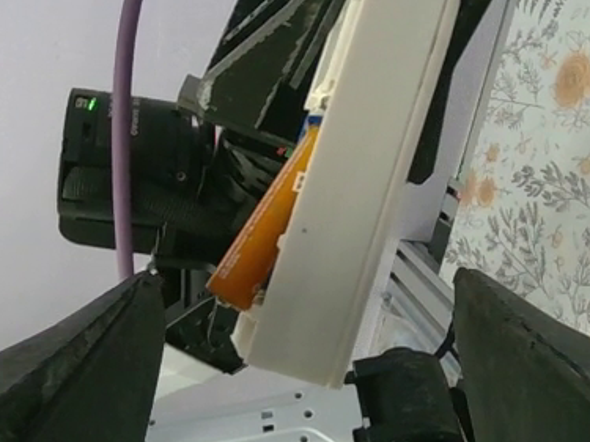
Which of these is closer to the viewer: the point at (x=250, y=178) or the orange battery at (x=265, y=230)? orange battery at (x=265, y=230)
Which object has the greater depth, the point at (x=159, y=301) or the point at (x=117, y=411)? point at (x=159, y=301)
Which is farther away in this picture, the point at (x=505, y=425) or the point at (x=392, y=43)? point at (x=392, y=43)
Does the gap between the lens and the point at (x=279, y=16) exceed 9 inches? Answer yes or no. No.
Quick check: how far is the point at (x=392, y=43) from the orange battery at (x=265, y=230) (inches)? Just the number. 1.9
please estimate depth for the point at (x=373, y=384)
Measure in inches. Just the number. 19.3
Length of the straight line joining the point at (x=117, y=411) and the point at (x=159, y=301) (inches)? Just the number. 1.3
